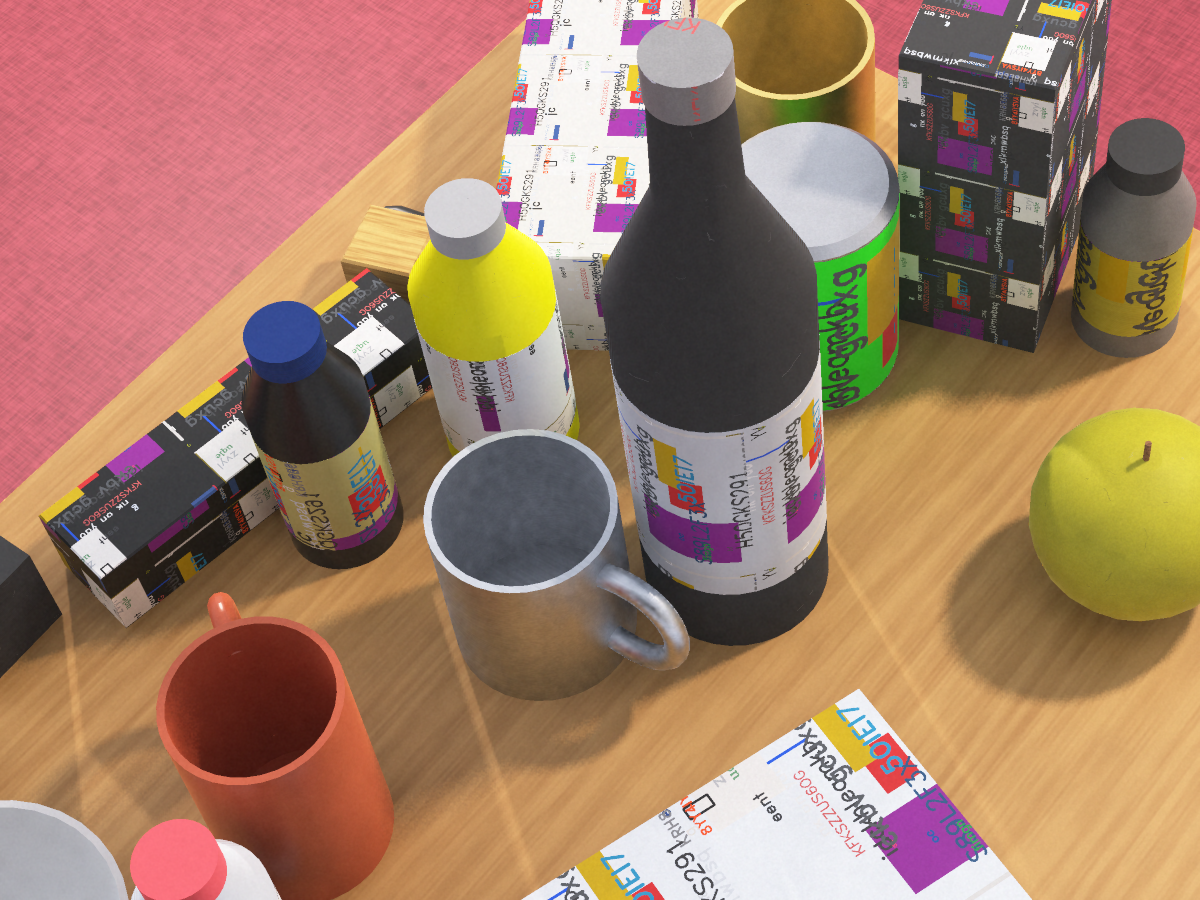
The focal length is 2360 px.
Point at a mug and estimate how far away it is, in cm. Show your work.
Position in the image: (261, 725)
Edges: (189, 792), (355, 702)
Apparent span = √((355 − 189)² + (792 − 702)²) = 189 px
Actual span ≈ 6.7 cm
Depth = focal length × actual span ÷ apparent span = 2360 × 6.7 ÷ 189 = 83.7 cm
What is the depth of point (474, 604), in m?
0.90
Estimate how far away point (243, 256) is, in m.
1.99
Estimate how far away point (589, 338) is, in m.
1.04
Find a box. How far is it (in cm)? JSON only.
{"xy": [995, 159], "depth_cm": 93.3}
